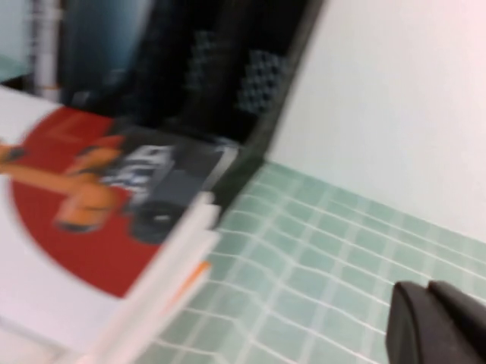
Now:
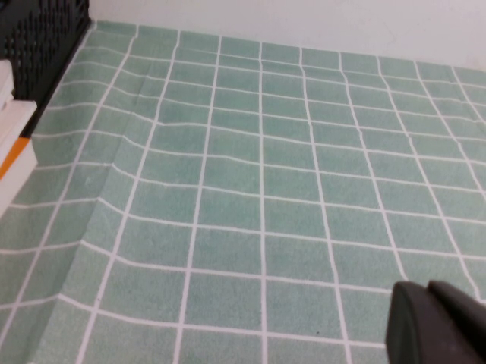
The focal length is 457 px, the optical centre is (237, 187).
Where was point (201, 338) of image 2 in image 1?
out of view
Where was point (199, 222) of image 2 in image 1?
out of view
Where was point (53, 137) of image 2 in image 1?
[214, 255]
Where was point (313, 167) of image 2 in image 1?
hidden
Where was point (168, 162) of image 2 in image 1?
[294, 302]
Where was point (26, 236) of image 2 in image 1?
[180, 334]
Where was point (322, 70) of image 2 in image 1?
[449, 251]
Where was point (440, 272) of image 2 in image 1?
out of view
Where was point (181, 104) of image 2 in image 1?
[316, 251]
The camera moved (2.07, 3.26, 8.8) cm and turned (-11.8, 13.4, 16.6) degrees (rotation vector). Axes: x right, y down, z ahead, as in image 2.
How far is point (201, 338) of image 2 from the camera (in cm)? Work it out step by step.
In image 1: out of view, so can't triangulate
Depth by eye ≈ 25.0 cm
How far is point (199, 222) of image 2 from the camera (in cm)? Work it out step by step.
In image 1: out of view, so can't triangulate
Depth by eye ≈ 31.5 cm
